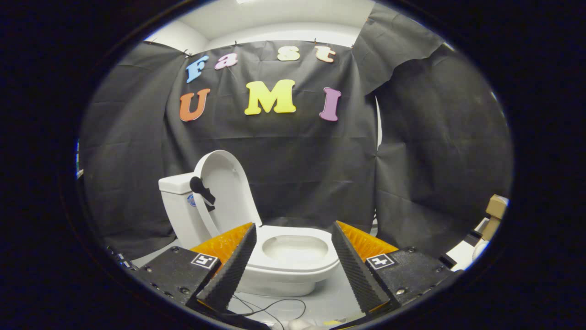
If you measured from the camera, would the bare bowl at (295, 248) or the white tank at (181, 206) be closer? the white tank
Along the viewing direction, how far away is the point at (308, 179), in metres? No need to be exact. ~1.21 metres
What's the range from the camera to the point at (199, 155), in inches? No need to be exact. ~41 inches
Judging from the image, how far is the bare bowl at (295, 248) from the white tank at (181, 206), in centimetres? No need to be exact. ~56 centimetres
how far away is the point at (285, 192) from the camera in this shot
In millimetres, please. ~1226 millimetres
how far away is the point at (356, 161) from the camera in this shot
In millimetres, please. ~1111 millimetres
